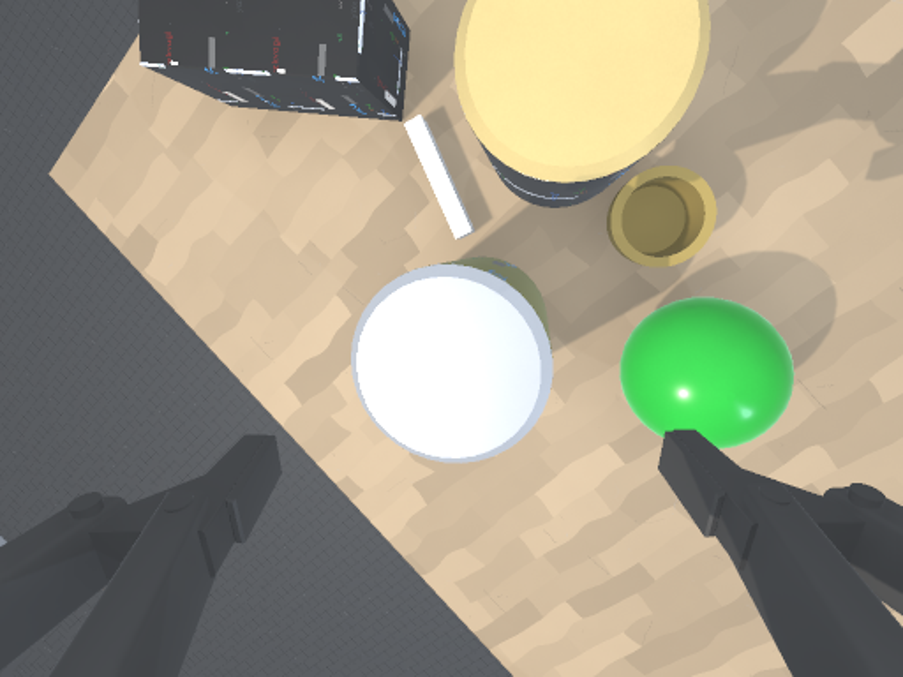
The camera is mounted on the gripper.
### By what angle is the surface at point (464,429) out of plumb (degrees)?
90

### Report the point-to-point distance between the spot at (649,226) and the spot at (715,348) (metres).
0.08

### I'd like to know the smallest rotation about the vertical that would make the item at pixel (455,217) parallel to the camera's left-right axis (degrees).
65

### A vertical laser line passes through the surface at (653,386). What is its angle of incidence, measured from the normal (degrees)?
48

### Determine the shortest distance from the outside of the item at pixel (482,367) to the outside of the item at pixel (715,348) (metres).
0.04

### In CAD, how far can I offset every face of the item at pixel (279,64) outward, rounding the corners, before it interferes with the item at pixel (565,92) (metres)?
0.05

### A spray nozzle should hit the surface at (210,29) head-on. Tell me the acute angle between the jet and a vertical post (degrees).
0

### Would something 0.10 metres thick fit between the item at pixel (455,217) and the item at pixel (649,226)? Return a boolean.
False

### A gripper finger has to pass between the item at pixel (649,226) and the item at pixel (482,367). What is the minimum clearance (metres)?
0.04

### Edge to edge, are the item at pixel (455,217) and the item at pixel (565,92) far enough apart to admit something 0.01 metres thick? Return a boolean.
True

